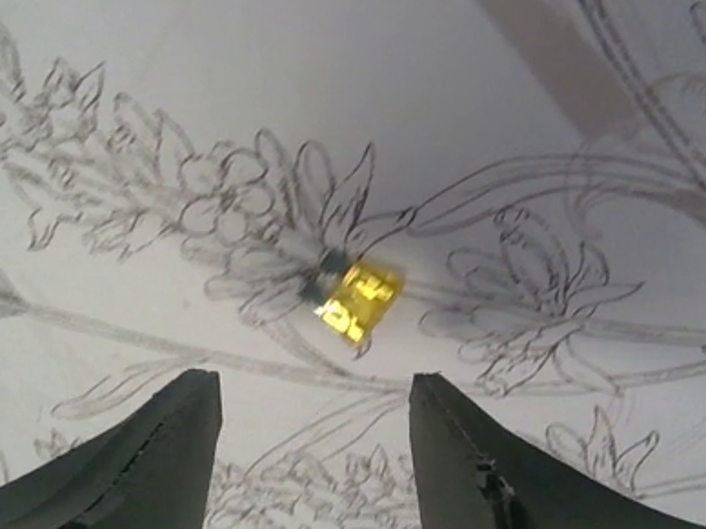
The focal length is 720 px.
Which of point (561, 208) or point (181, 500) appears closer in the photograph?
point (181, 500)

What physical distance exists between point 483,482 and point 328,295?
0.263 feet

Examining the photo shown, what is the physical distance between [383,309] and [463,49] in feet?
0.19

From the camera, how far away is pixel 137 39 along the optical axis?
14.3 centimetres

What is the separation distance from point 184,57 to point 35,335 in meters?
0.08

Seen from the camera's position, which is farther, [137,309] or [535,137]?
[137,309]

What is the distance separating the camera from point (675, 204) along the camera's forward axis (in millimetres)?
148

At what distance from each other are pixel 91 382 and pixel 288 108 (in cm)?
8.8

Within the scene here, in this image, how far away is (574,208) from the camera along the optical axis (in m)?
0.15

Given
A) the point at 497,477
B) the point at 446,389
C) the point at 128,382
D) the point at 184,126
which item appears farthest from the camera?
the point at 128,382

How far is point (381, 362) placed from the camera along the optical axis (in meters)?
0.17

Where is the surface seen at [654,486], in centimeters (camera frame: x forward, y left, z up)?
(17.7, -7.5, -5.5)

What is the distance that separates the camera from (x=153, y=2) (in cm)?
14.0

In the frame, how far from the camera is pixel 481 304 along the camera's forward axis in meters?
0.16

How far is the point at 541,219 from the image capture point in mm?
152

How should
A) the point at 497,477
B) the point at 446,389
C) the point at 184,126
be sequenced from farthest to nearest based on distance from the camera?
the point at 184,126 → the point at 446,389 → the point at 497,477

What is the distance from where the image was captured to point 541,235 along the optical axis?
0.15m

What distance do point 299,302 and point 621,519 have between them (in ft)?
0.32

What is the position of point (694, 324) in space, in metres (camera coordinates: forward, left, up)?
(0.159, -0.075, -0.013)

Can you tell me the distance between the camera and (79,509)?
0.240 feet

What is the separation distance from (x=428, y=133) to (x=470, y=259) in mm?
29

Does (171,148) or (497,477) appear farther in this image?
(171,148)

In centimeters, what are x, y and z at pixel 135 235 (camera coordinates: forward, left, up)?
(16.1, 4.9, 0.7)
